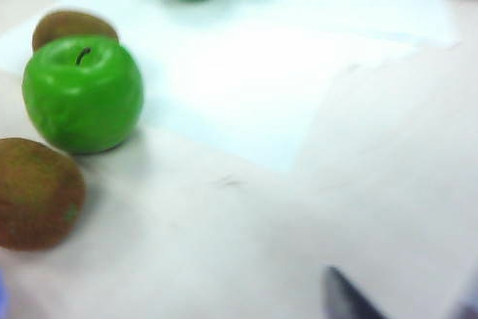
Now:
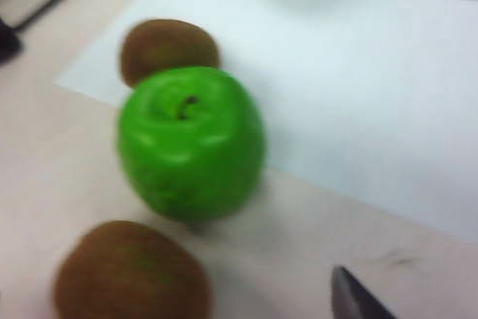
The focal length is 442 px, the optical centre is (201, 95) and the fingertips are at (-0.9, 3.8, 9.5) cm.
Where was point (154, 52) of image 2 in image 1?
[64, 29]
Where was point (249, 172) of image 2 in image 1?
[128, 111]
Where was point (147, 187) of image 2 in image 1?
[43, 113]
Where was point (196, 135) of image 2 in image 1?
[88, 76]
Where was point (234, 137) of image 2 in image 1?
[117, 80]
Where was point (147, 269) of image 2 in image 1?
[37, 161]
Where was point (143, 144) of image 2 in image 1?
[45, 79]
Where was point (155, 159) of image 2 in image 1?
[53, 91]
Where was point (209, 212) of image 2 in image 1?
[94, 145]
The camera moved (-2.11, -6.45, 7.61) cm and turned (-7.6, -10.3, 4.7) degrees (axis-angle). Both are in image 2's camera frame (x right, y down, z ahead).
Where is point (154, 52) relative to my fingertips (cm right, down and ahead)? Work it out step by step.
In image 1: (64, 29)
Lens distortion: small
Corrected for the turn = (64, 29) rotated by (7.6, 10.3, -4.7) degrees = (138, -20)
Parallax in y = -20 − 52 = -72 px
Pixels from centre = -20 − 95 = -115 px
Depth = (focal length × move down − pixels from centre × move ahead) / parallax = (442 × (-6.45) − (-115) × 7.61) / (-72) = (-2850.9 − (-875.15)) / (-72) = -1975.75 / (-72) = 27.4 cm
Right of the camera = (x − centre x) × depth / focal length = (154 − 201) × 27.4 / 442 = -2.9 cm
Down from the camera = (y − centre y) × depth / focal length = (52 − 95) × 27.4 / 442 = -2.7 cm
From the fingertips = (right, down, depth) − fingertips = (-2.9, -2.7, 27.4) − (-0.9, 3.8, 9.5) = (-2.0, -6.5, 17.9) cm
Between the fingers? no
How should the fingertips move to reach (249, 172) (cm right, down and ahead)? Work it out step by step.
In image 1: (128, 111)
Lens distortion: small
Corrected for the turn = (128, 111) rotated by (7.6, 10.3, -4.7) degrees = (207, 55)
Parallax in y = 55 − 172 = -117 px
Pixels from centre = 55 − 95 = -40 px
Depth = (focal length × move down − pixels from centre × move ahead) / parallax = (442 × (-6.45) − (-40) × 7.61) / (-117) = (-2850.9 − (-304.4)) / (-117) = -2546.5 / (-117) = 21.8 cm
Right of the camera = (x − centre x) × depth / focal length = (249 − 201) × 21.8 / 442 = 2.4 cm
Down from the camera = (y − centre y) × depth / focal length = (172 − 95) × 21.8 / 442 = 3.8 cm
From the fingertips = (right, down, depth) − fingertips = (2.4, 3.8, 21.8) − (-0.9, 3.8, 9.5) = (3.3, 0.0, 12.3) cm
Between the fingers? no
